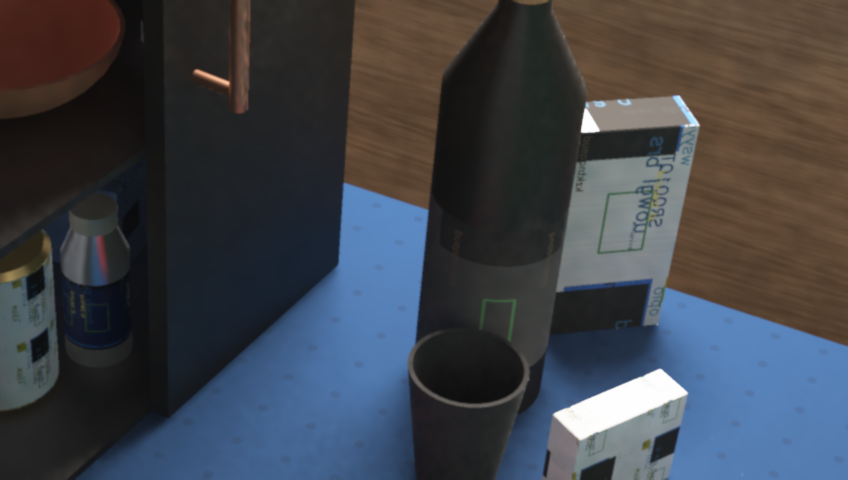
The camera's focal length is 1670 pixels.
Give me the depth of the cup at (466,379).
1060 mm
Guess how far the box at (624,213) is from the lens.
1134 mm
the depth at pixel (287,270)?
1155 mm
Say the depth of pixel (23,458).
1035 mm
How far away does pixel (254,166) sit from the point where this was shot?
1059 mm
